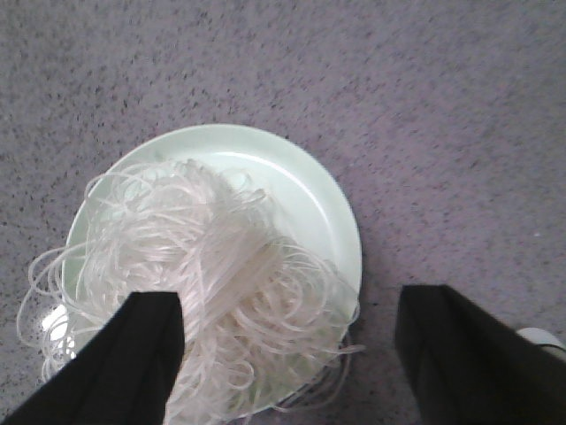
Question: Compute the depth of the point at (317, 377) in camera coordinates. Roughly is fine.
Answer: Somewhere near 0.27 metres.

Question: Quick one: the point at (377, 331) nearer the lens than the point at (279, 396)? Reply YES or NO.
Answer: NO

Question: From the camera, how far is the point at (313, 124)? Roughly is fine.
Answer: Depth: 0.33 metres.

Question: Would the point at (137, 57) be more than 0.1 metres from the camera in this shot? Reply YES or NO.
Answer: YES

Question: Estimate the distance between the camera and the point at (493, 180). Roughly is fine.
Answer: Looks like 0.33 metres.

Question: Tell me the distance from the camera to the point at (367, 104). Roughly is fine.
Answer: 0.34 metres from the camera.

